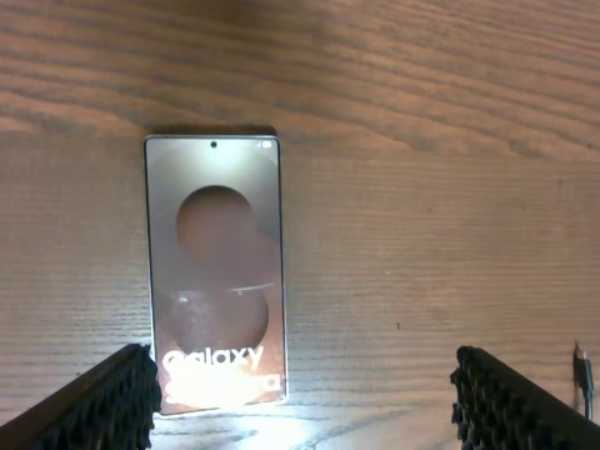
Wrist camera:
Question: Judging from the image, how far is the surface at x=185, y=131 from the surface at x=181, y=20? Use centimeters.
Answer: Around 6.3 centimetres.

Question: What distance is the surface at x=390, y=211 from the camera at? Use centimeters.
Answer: Around 27.0 centimetres.

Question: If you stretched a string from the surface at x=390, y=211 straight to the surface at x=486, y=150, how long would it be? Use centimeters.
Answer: Around 8.6 centimetres.

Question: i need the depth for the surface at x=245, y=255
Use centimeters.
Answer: Around 24.0 centimetres.

